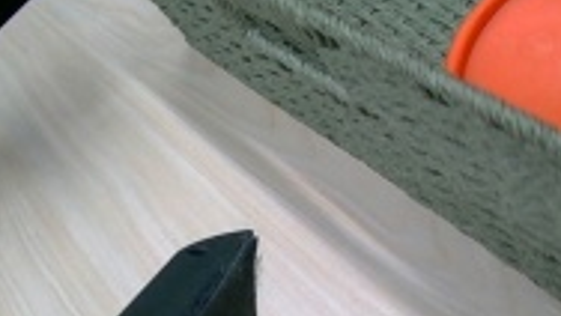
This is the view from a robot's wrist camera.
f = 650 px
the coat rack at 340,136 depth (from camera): not visible
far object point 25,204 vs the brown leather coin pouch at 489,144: no brown leather coin pouch in view
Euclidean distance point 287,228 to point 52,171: 21.2 cm
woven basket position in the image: 383,61
